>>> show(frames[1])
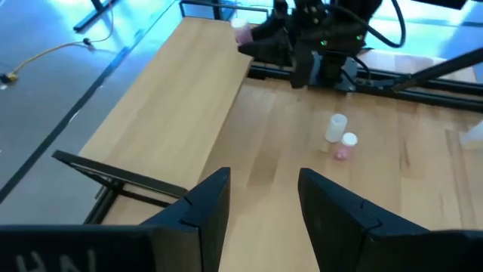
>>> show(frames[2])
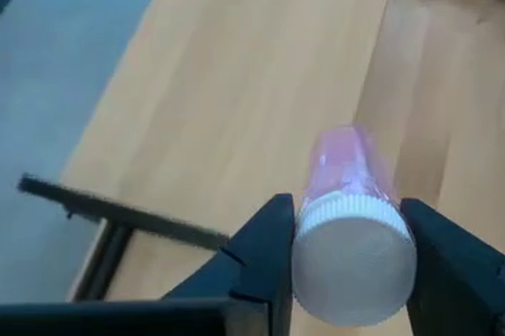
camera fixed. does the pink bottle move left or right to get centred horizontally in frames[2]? left
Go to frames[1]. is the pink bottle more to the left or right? right
